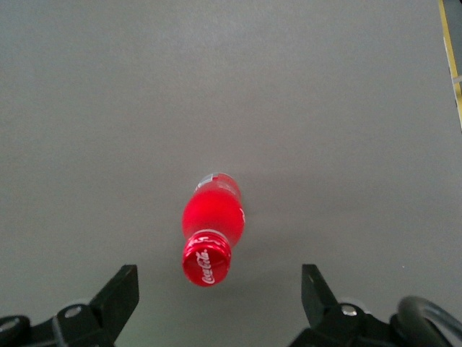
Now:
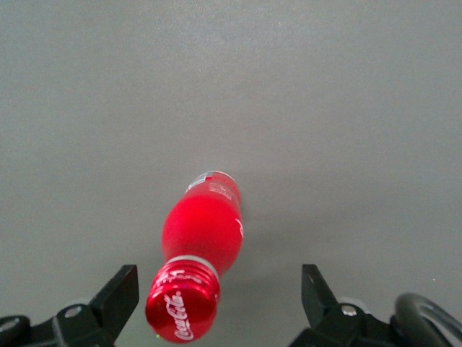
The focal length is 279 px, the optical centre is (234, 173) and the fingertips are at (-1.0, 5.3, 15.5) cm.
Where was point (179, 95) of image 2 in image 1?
[187, 100]
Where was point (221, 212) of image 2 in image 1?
[228, 203]
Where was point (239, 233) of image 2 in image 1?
[242, 219]
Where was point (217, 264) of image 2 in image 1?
[228, 237]
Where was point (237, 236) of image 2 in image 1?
[241, 221]
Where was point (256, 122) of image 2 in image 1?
[254, 128]
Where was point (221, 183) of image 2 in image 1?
[226, 182]
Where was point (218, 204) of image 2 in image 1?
[225, 197]
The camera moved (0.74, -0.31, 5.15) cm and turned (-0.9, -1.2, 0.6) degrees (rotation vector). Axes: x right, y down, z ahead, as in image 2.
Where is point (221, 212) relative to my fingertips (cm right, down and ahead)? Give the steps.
In image 1: (228, 203)
Lens distortion: small
With the camera's turn undone = (228, 203) rotated by (0.9, 1.2, -0.6) degrees = (234, 199)
Shift in x = 234 − 221 = 13 px
Pixels from centre = 234 − 234 = 0 px
Depth = (focal length × move right − pixels from centre × move ahead) / shift = (279 × 0.74 − 0 × 5.15) / 13 = (206.46 − 0) / 13 = 206.46 / 13 = 15.9 cm
Right of the camera = (x − centre x) × depth / focal length = (221 − 234) × 15.9 / 279 = -0.7 cm
Down from the camera = (y − centre y) × depth / focal length = (212 − 173) × 15.9 / 279 = 2.2 cm
From the fingertips = (right, down, depth) − fingertips = (-0.7, 2.2, 15.9) − (-1.0, 5.3, 15.5) = (0.3, -3.1, 0.4) cm
Is that point where the fingertips would close? no
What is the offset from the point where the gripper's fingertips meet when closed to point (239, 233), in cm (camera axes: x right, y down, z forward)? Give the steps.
In image 1: (242, 219)
Lens distortion: small
With the camera's turn undone = (242, 219) rotated by (0.9, 1.2, -0.6) degrees = (248, 214)
Shift in y = 214 − 233 = -19 px
Pixels from centre = 214 − 173 = 41 px
Depth = (focal length × move down − pixels from centre × move ahead) / shift = (279 × (-0.31) − 41 × 5.15) / (-19) = (-86.49 − 211.15) / (-19) = -297.64 / (-19) = 15.7 cm
Right of the camera = (x − centre x) × depth / focal length = (239 − 234) × 15.7 / 279 = 0.3 cm
Down from the camera = (y − centre y) × depth / focal length = (233 − 173) × 15.7 / 279 = 3.4 cm
From the fingertips = (right, down, depth) − fingertips = (0.3, 3.4, 15.7) − (-1.0, 5.3, 15.5) = (1.3, -1.9, 0.2) cm
Is that point where the fingertips would close? no
